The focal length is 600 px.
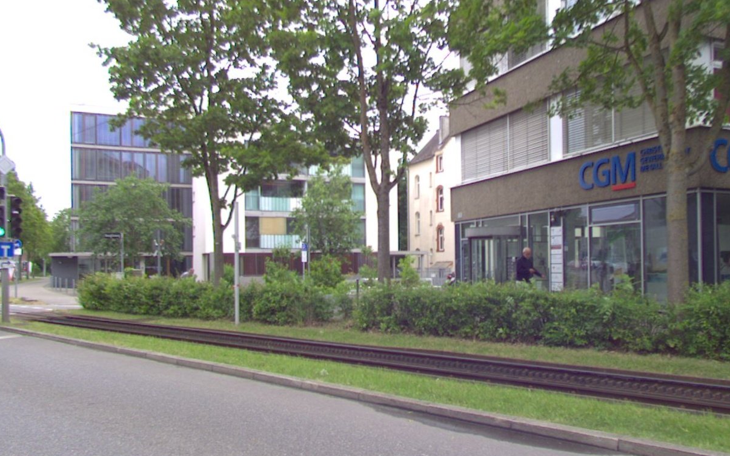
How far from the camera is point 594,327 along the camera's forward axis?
9.56 metres

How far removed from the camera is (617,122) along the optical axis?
51.5ft

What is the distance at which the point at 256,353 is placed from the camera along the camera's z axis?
10.6 meters

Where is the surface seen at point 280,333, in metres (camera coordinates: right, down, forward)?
(-1.93, 2.38, 13.88)

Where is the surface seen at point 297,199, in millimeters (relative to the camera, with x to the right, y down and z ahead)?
(-5102, -2073, 46000)

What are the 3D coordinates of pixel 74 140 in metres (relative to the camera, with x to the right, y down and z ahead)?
(-22.14, -6.48, 47.23)

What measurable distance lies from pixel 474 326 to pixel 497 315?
0.56m

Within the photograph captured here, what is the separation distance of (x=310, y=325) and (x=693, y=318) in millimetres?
8393

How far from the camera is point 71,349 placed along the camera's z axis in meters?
11.8

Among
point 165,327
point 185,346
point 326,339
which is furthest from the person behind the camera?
point 165,327

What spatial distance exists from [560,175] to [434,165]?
125 ft

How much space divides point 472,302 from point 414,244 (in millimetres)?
47875

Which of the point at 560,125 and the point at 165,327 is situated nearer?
the point at 165,327

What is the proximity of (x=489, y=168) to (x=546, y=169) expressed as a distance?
337cm

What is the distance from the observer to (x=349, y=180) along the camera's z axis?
132 ft

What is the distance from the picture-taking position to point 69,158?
1853 inches

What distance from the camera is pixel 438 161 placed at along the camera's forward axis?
55.5 m

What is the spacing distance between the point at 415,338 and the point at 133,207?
1223 inches

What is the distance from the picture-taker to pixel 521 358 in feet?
31.7

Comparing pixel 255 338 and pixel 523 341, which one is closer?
pixel 523 341

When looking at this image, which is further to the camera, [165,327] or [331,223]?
[331,223]

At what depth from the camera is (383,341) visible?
11.9 meters

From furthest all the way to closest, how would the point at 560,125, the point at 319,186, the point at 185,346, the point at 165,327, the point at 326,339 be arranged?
the point at 319,186
the point at 560,125
the point at 165,327
the point at 326,339
the point at 185,346
